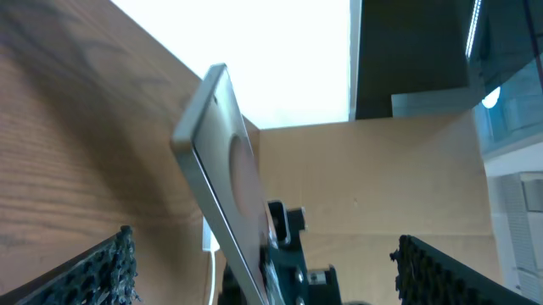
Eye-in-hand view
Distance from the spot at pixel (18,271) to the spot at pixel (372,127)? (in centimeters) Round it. About 99 cm, straight-line.
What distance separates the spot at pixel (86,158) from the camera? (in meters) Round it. Somewhere near 0.37 m.
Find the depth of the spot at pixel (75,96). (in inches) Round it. I'd say 14 in.
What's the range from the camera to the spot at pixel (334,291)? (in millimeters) The spot at pixel (334,291) sits about 227 mm away.
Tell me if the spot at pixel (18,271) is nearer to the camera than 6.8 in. No.
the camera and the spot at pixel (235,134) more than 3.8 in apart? Yes.
